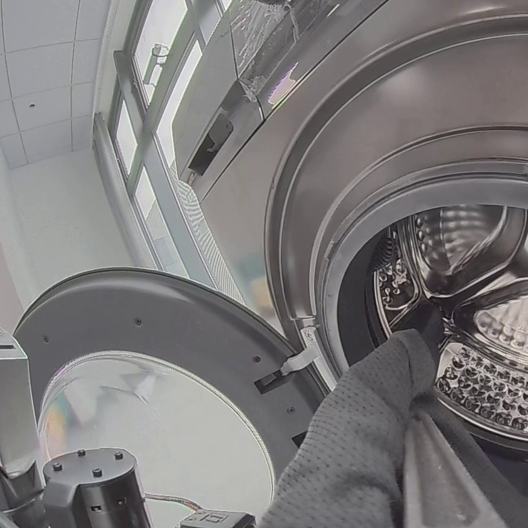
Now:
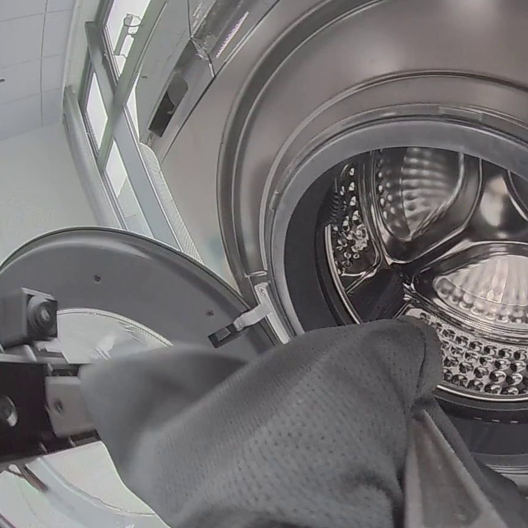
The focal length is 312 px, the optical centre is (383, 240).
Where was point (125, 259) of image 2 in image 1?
[166, 302]
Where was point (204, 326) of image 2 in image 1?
[250, 373]
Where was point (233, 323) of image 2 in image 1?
[280, 368]
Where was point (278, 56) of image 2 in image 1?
[338, 102]
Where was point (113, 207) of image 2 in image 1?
[141, 230]
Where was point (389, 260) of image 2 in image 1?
[428, 294]
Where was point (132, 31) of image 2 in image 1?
[161, 60]
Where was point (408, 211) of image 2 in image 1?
[448, 243]
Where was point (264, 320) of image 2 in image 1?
[311, 365]
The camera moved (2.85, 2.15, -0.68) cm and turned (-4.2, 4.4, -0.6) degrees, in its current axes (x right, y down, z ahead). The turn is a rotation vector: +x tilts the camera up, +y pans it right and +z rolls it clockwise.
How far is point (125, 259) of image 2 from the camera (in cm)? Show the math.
In image 1: (166, 302)
Lens distortion: too large to triangulate
Depth ≈ 26.3 cm
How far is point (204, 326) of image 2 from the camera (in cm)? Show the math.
In image 1: (250, 373)
Lens distortion: too large to triangulate
Depth ≈ 29.4 cm
